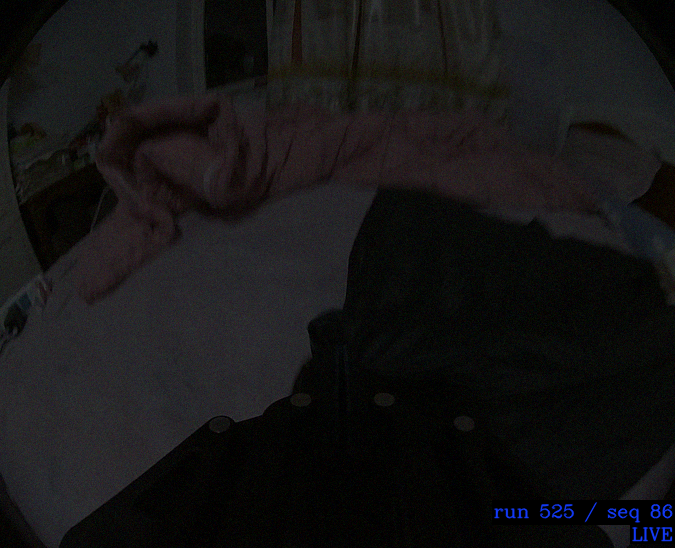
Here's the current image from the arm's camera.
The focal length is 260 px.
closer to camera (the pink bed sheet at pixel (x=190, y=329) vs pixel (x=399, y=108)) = the pink bed sheet at pixel (x=190, y=329)
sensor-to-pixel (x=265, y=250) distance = 34.1 cm
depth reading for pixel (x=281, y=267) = 30.4 cm
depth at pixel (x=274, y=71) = 86.0 cm
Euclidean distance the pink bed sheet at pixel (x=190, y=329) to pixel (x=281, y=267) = 13.0 cm
